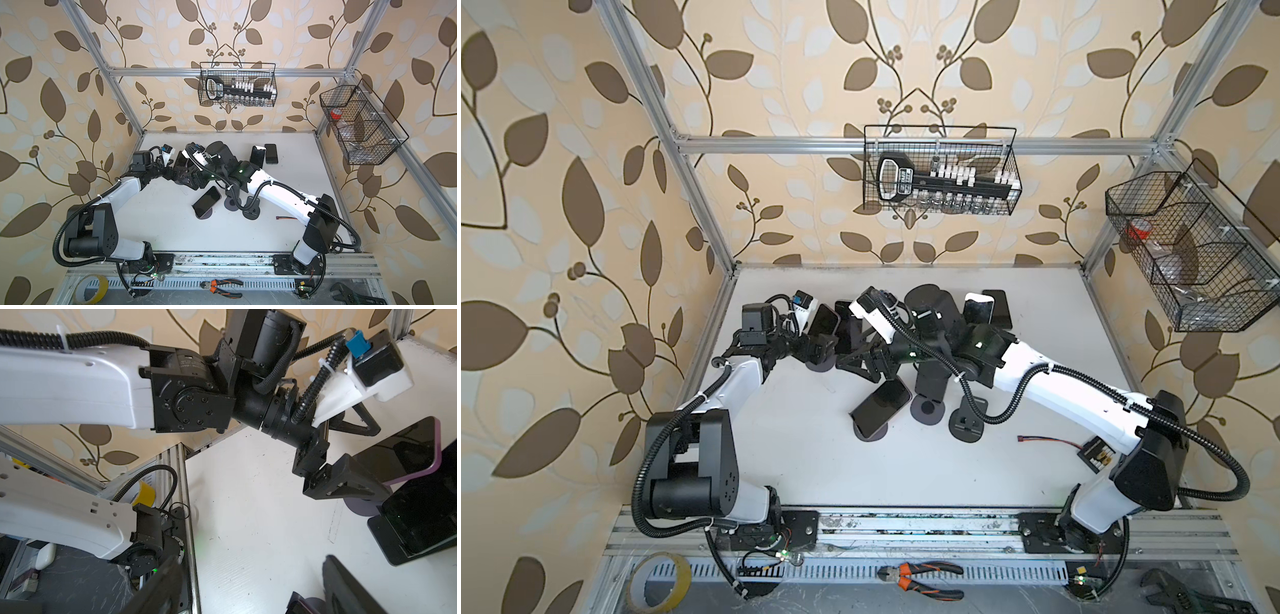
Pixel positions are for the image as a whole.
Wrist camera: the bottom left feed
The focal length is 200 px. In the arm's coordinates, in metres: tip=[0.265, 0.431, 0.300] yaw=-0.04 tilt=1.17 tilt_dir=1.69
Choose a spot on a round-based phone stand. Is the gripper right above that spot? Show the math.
Round-based phone stand: pixel (360, 505)
Going straight down, the gripper lands at: (308, 606)
Offset right in the image ≈ 0.104 m
Offset up in the image ≈ 0.138 m
Image right, in the arm's axes = (cos(yaw), sin(yaw)) = (cos(-0.04), sin(-0.04)) = (0.999, -0.040)
Image up, in the arm's axes = (-sin(yaw), cos(yaw)) = (0.040, 0.999)
Move = offset right * image right + offset up * image up = 0.104 * (0.999, -0.040) + 0.138 * (0.040, 0.999) = (0.109, 0.134) m
New position = tip + move = (0.265, 0.431) + (0.109, 0.134) = (0.374, 0.565) m
Distance to move = sqrt(0.109^2 + 0.134^2) = 0.173 m
Lined up (within 0.02 m)? 0.173 >= 0.02, so no
